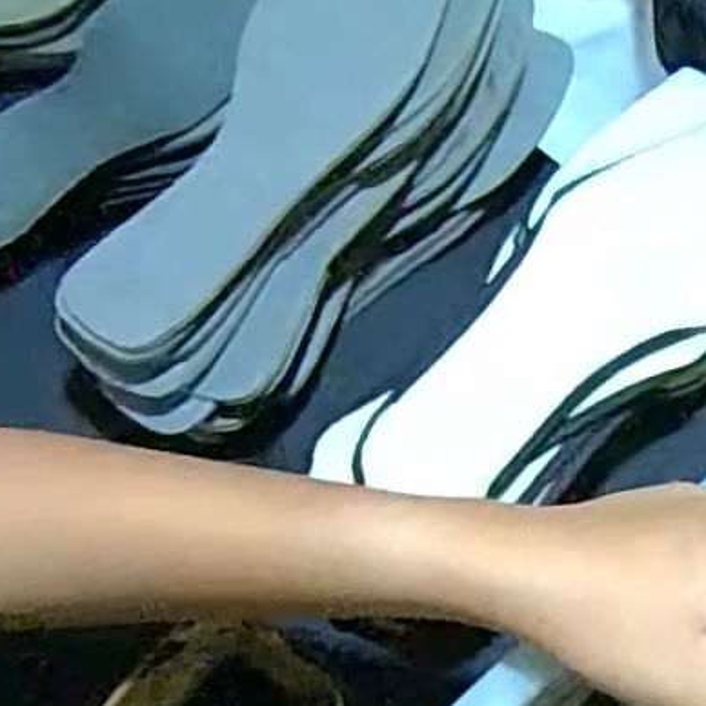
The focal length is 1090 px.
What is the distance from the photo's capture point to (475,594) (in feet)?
0.990

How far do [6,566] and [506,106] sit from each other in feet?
1.079

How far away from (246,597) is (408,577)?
5.0 centimetres

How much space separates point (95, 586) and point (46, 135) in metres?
0.285

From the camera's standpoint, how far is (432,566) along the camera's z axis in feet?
0.998

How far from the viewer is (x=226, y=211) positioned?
1.507 feet

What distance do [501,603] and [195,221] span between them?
0.228 m

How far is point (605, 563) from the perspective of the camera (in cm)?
29.7

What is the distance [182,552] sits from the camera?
31.8cm

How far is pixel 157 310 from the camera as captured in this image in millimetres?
436

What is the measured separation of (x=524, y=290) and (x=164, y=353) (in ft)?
0.645

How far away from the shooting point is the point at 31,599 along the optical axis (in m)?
0.321

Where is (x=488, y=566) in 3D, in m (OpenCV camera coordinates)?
(0.037, 0.059, 0.301)

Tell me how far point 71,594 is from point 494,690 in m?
0.127

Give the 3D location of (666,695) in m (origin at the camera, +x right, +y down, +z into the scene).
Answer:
(0.082, 0.090, 0.288)

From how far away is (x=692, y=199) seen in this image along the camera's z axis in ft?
1.753

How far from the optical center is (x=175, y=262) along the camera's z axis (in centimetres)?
44.7

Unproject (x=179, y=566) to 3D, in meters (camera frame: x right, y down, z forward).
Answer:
(-0.051, 0.063, 0.319)
